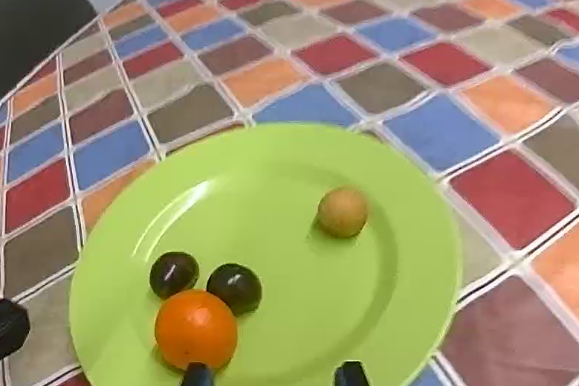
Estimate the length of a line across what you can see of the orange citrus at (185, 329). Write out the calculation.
Real size ≈ 3.9 cm
Edge pixels: (154, 329), (236, 329)
Size in the image = 236 - 154 = 82 px
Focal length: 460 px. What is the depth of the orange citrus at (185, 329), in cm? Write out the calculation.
Distance = focal length · real size / size in the image = 460 · 3.9 / 82 = 21.9 cm
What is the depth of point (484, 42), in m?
0.386
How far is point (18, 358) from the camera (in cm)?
25.3
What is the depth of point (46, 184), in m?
0.363
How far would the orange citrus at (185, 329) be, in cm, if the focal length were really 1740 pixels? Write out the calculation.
Distance = focal length · real size / size in the image = 1740 · 3.9 / 82 = 82.8 cm
